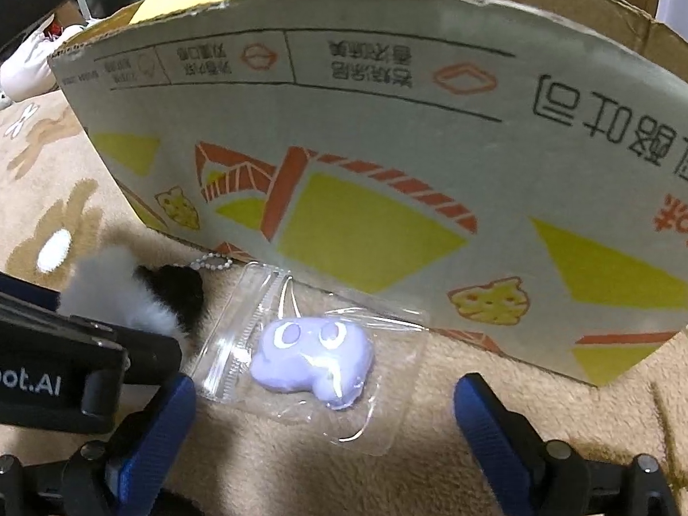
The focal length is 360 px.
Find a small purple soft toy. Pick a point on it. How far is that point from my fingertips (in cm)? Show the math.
Where the fingertips would meet: pixel (329, 377), depth ≈ 12.9 cm
Small purple soft toy: pixel (310, 359), depth ≈ 11.4 cm
Forward = object depth − fingertip depth = 11.4 − 12.9 = -1.5 cm
Right of the fingertips ≈ -0.6 cm
Down from the fingertips ≈ -1.1 cm
Straight-line distance = √(forward² + right² + down²) = √((-1.5)² + (-0.6)² + (-1.1)²) = 2.0 cm
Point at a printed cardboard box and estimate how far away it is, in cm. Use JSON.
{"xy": [385, 158], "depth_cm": 7.3}
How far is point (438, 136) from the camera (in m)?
0.06
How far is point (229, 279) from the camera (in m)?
0.15
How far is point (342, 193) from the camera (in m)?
0.09
